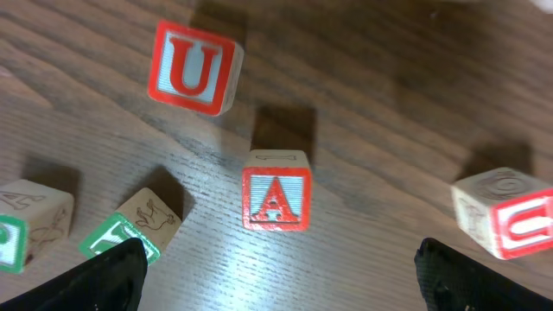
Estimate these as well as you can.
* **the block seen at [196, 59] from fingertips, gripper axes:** 1.2 inches to the left / 2.3 inches up / 1.7 inches forward.
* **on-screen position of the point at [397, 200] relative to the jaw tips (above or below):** Above.
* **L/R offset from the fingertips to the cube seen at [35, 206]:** 4.6 inches to the left.
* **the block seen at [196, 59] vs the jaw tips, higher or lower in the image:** Higher.
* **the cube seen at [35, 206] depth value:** 5.4 inches.
